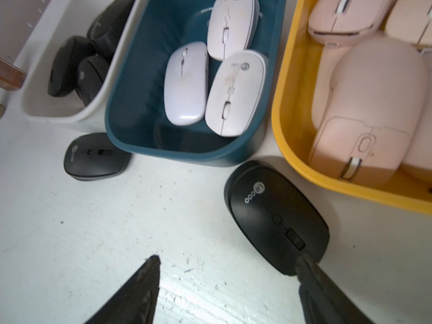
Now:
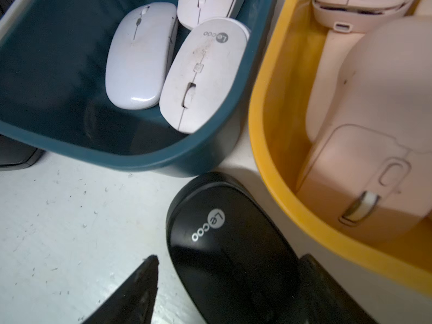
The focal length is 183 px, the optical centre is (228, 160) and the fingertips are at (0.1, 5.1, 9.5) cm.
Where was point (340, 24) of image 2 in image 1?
[329, 43]
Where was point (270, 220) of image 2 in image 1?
[294, 185]
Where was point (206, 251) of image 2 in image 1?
[255, 208]
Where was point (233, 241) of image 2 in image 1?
[271, 200]
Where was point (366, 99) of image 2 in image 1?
[345, 99]
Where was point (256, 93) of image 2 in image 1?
[275, 102]
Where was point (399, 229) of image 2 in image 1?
[382, 180]
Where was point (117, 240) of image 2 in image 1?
[189, 215]
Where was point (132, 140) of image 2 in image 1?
[190, 146]
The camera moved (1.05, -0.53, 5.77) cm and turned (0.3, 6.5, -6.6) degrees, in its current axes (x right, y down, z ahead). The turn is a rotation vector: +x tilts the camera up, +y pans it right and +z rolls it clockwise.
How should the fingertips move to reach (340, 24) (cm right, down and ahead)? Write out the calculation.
Same point in image 1: (329, 43)
Lens distortion: small
With the camera's turn undone = (329, 43) rotated by (-0.3, -6.5, 6.6) degrees = (315, 61)
Shift in y = 61 - 24 = 37 px
Pixels from centre = 61 - 160 = -99 px
Depth = (focal length * move down - pixels from centre * move ahead) / shift = (183 * (-0.53) - (-99) * 5.77) / 37 = (-96.99 - (-571.23)) / 37 = 474.24 / 37 = 12.8 cm
Right of the camera: about 7.8 cm
Down from the camera: about -8.9 cm
From the fingertips = (right, down, depth) - fingertips = (7.8, -8.9, 12.8) - (0.1, 5.1, 9.5) = (7.7, -14.0, 3.3) cm
Is that point where the fingertips would close? no
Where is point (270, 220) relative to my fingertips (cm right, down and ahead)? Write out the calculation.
Same point in image 1: (294, 185)
Lens distortion: small
With the camera's turn undone = (294, 185) rotated by (-0.3, -6.5, 6.6) degrees = (268, 191)
Shift in y = 191 - 220 = -29 px
Pixels from centre = 191 - 160 = 31 px
Depth = (focal length * move down - pixels from centre * move ahead) / shift = (183 * (-0.53) - 31 * 5.77) / (-29) = (-96.99 - 178.87) / (-29) = -275.86 / (-29) = 9.5 cm
Right of the camera: about 2.2 cm
Down from the camera: about 2.9 cm
From the fingertips = (right, down, depth) - fingertips = (2.2, 2.9, 9.5) - (0.1, 5.1, 9.5) = (2.1, -2.2, 0.0) cm
Is that point where the fingertips would close? no
